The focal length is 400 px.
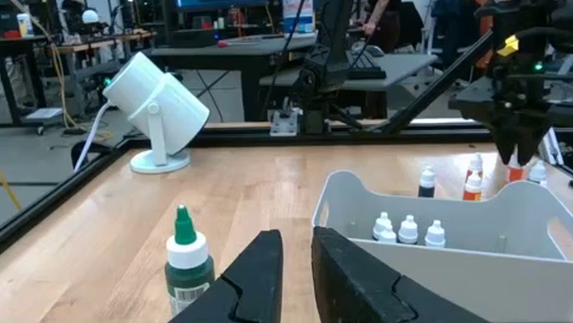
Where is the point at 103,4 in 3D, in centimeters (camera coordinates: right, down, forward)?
(-160.3, -137.7, 337.3)

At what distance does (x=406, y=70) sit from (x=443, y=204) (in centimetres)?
63.6

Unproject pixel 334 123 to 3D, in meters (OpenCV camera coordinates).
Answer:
(0.086, -0.069, 0.736)

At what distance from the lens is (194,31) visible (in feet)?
3.731

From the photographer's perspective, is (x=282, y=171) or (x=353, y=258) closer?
(x=353, y=258)

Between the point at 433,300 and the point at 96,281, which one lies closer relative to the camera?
the point at 433,300

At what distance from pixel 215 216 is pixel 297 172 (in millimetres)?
163

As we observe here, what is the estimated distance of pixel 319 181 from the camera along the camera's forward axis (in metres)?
0.551

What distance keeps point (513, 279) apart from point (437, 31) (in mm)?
3217

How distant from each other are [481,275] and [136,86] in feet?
1.565

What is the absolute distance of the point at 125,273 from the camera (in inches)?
14.11

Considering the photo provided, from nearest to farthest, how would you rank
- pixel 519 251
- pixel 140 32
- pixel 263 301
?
pixel 263 301, pixel 519 251, pixel 140 32

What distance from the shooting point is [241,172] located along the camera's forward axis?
0.580 m

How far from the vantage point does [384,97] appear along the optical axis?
0.844m

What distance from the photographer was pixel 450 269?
11.00 inches

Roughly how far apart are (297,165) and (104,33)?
128.53 inches

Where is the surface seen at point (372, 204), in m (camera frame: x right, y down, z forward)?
(0.085, 0.043, 0.402)

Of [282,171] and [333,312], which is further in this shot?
[282,171]

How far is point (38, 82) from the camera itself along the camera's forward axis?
311.0 cm

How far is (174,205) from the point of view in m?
0.484

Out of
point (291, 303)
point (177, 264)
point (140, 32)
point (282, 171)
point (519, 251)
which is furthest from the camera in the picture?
point (140, 32)

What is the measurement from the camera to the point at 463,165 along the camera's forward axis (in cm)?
60.1

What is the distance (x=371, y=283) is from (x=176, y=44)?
3.779ft
